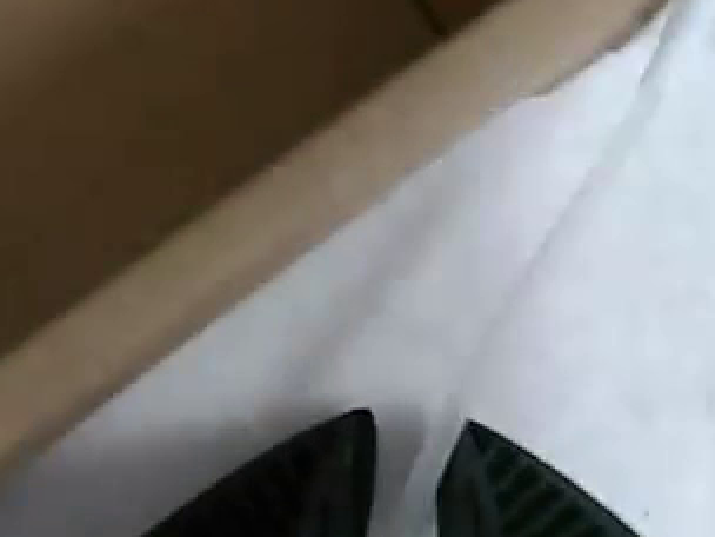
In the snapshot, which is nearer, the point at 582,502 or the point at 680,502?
the point at 582,502

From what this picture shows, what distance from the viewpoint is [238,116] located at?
0.146 m

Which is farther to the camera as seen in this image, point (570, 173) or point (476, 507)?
point (570, 173)

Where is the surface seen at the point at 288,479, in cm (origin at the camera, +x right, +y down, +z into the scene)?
(-0.7, 2.3, 11.6)

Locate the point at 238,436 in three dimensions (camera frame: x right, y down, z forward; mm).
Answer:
(-16, 22, 143)

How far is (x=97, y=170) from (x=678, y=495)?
9.3 centimetres

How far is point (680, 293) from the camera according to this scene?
0.154 metres

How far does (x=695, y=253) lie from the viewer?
154mm

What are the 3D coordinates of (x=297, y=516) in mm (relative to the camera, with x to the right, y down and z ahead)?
(-6, 25, 109)

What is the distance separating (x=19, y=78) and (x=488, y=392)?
7.4 centimetres

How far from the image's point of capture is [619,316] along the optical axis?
0.498 ft

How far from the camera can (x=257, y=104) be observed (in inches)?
5.78

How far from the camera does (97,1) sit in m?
0.144

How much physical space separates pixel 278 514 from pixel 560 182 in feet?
0.226

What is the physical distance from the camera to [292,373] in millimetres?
145

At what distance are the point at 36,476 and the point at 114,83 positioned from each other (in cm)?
5.1

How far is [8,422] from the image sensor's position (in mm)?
84

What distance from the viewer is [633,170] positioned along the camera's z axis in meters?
0.154

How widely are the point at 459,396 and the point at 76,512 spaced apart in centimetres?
5.2

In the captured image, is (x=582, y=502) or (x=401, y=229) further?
(x=401, y=229)
